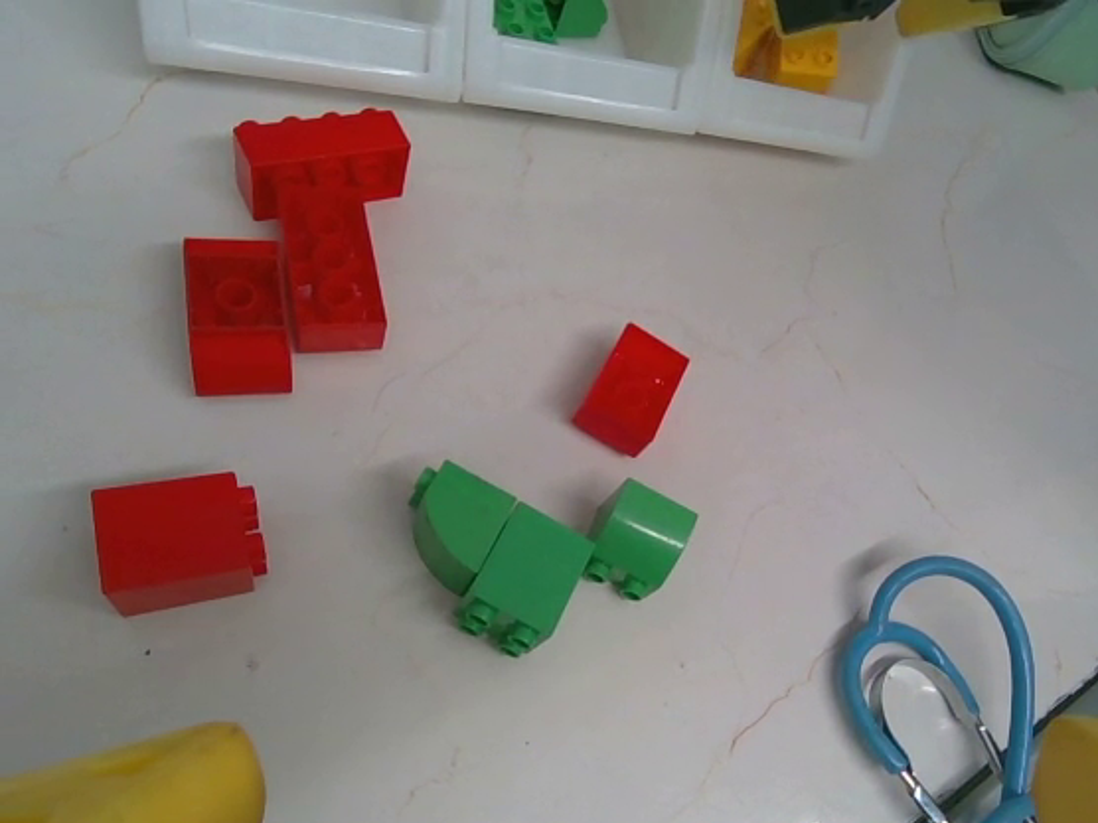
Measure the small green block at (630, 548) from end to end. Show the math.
Real size ≈ 3.9 cm
Opposite edges: (613, 583), (660, 493)
Size in pixels = √((660 - 613)² + (583 - 493)²) = 102 px
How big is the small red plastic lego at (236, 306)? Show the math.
Real size ≈ 5.7 cm
Opposite edges: (232, 242), (243, 394)
Size in pixels = √((243 - 232)² + (394 - 242)²) = 152 px
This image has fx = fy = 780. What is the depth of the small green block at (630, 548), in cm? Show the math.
Distance from the camera = focal length · real size / size in pixels = 780 · 3.9 / 102 = 29.8 cm
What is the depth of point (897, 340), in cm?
43.0
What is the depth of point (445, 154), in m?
0.358
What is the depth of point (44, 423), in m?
0.253
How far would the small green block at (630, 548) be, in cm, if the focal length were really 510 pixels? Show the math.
Distance from the camera = focal length · real size / size in pixels = 510 · 3.9 / 102 = 19.5 cm
